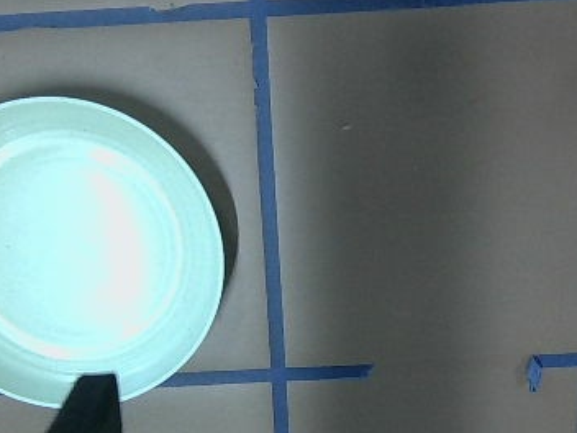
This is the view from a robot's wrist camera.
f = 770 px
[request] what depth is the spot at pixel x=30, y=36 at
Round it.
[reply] 46 centimetres
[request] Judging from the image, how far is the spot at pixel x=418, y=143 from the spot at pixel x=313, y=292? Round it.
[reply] 12 centimetres
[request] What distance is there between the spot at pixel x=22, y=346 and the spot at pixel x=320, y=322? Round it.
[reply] 19 centimetres
